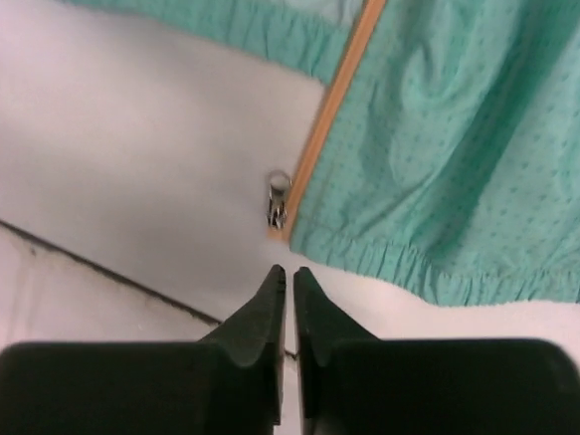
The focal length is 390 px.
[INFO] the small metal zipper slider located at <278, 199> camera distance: 17.9 centimeters
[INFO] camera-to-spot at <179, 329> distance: 21.2 centimeters
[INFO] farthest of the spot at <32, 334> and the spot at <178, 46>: the spot at <32, 334>
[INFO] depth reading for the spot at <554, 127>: 12.7 centimeters
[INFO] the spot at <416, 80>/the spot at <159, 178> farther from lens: the spot at <159, 178>
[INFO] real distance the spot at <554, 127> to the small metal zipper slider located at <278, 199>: 10.9 centimeters
